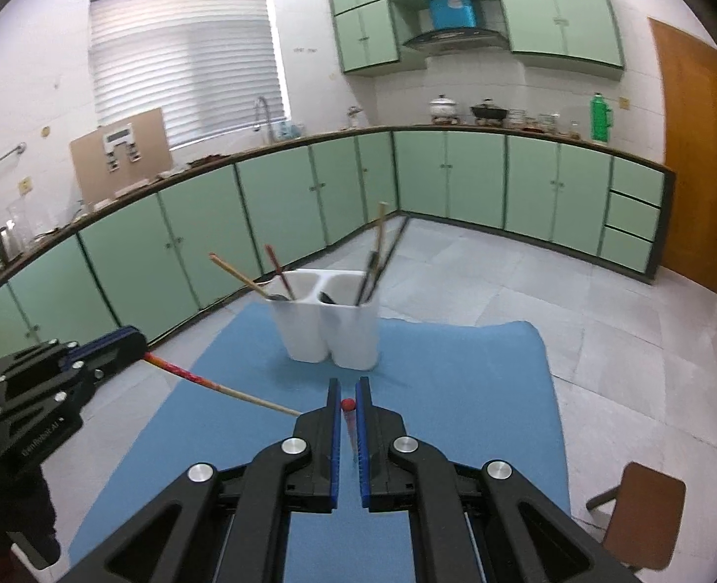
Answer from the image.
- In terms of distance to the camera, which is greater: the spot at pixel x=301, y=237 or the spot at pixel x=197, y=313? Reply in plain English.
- The spot at pixel x=301, y=237 is further.
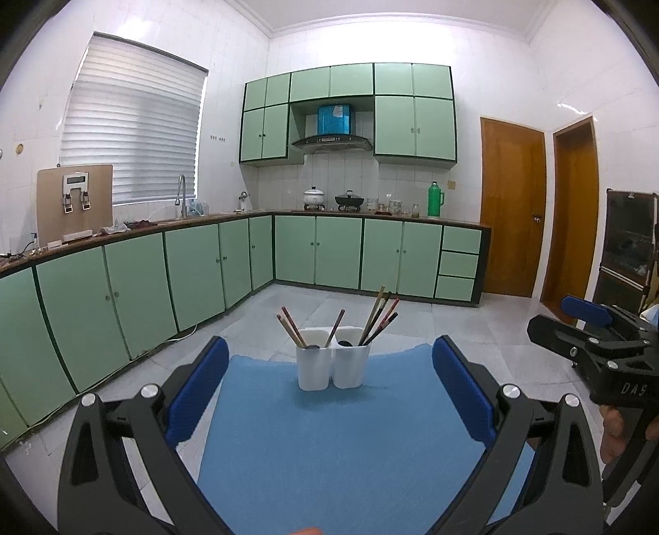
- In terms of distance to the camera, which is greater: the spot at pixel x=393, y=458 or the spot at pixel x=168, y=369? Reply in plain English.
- The spot at pixel x=168, y=369 is further.
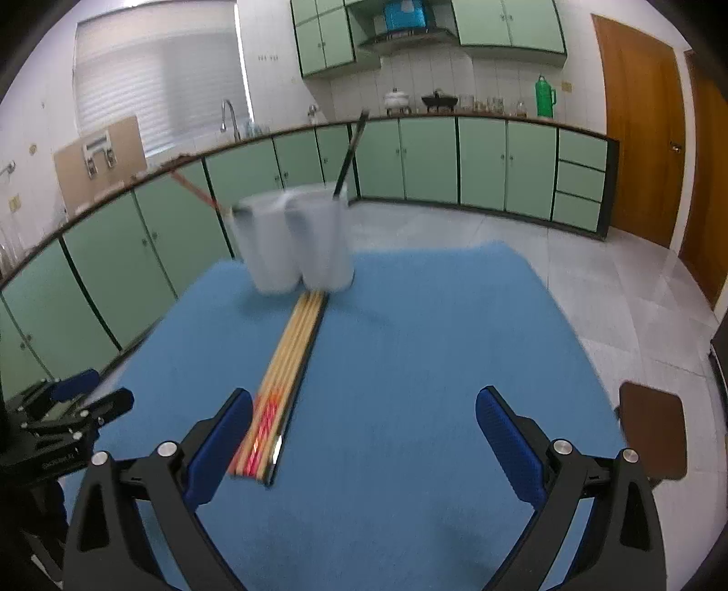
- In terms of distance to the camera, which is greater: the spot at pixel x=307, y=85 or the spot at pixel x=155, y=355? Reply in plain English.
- The spot at pixel x=307, y=85 is further.
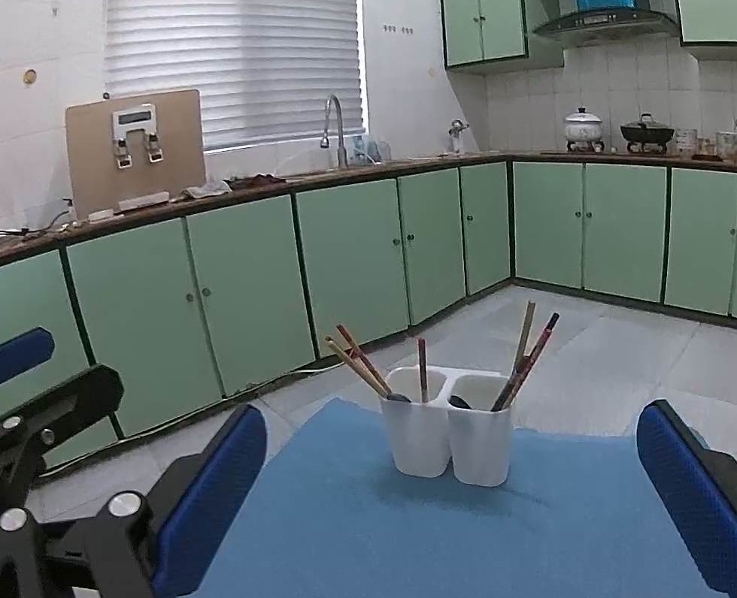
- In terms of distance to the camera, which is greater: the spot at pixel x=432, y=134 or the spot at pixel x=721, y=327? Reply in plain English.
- The spot at pixel x=432, y=134 is further.
